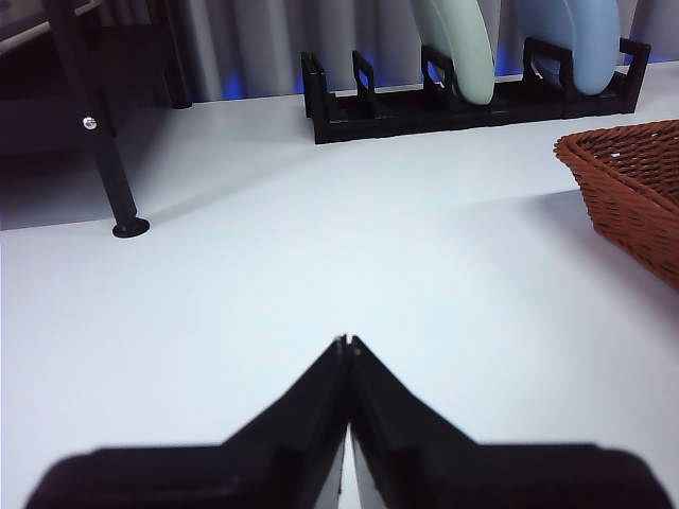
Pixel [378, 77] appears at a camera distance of 31 inches.
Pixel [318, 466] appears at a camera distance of 3 inches.
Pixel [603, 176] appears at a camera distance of 13 inches.
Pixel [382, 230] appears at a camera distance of 15 inches.
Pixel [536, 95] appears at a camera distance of 24 inches.
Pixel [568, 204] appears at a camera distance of 16 inches.
